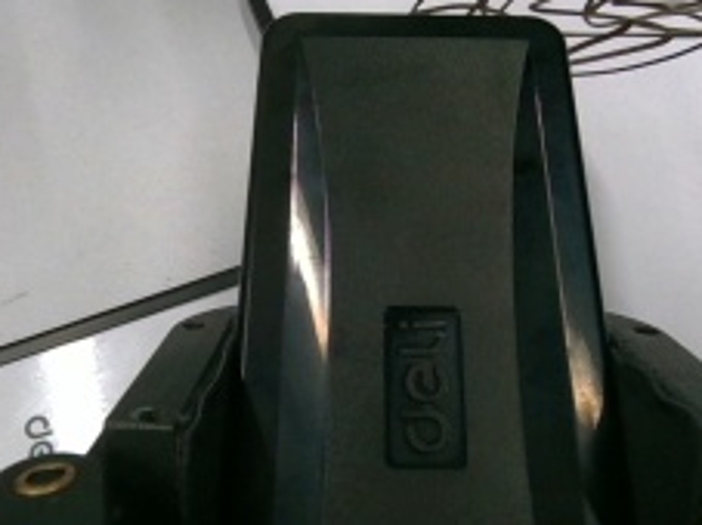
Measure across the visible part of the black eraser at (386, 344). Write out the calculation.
Physical size: about 4.2 cm
Endpoints: (244, 343), (602, 348)
Apparent size = sqrt((602 - 244)^2 + (348 - 343)^2) = 358 px
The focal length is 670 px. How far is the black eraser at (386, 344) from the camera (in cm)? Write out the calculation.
Depth = focal length * physical size / apparent size = 670 * 4.2 / 358 = 7.9 cm
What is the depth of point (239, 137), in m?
0.14
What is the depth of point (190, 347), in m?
0.08
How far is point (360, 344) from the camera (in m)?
0.08
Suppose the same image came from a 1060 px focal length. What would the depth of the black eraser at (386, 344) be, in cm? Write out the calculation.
Depth = focal length * physical size / apparent size = 1060 * 4.2 / 358 = 12.4 cm
